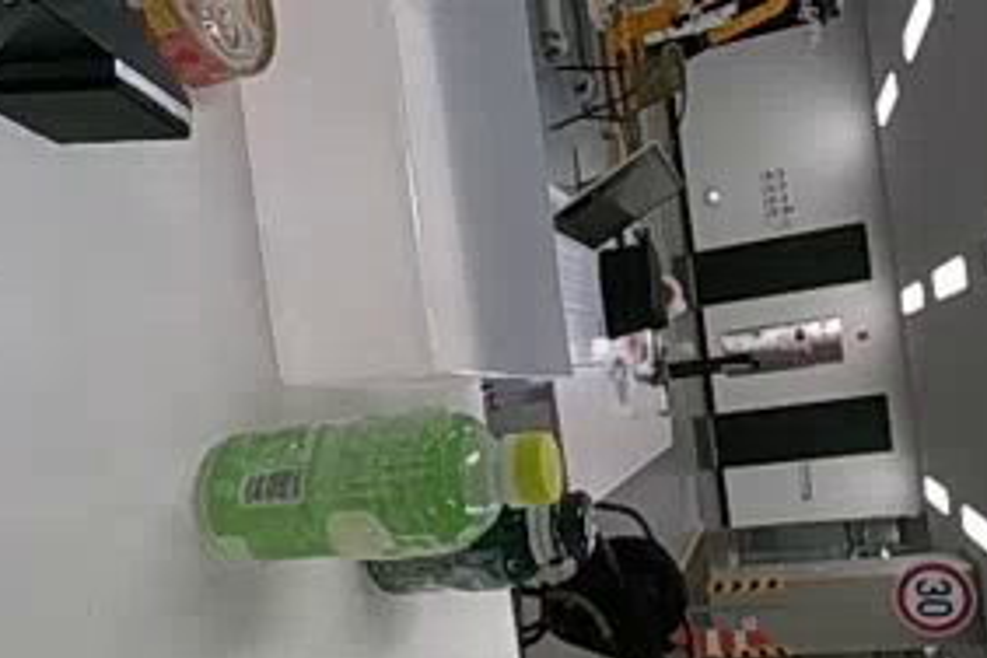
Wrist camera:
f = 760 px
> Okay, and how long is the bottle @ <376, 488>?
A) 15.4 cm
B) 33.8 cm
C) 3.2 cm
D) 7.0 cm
A)
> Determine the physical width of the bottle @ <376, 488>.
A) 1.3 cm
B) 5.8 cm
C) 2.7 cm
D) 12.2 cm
B)
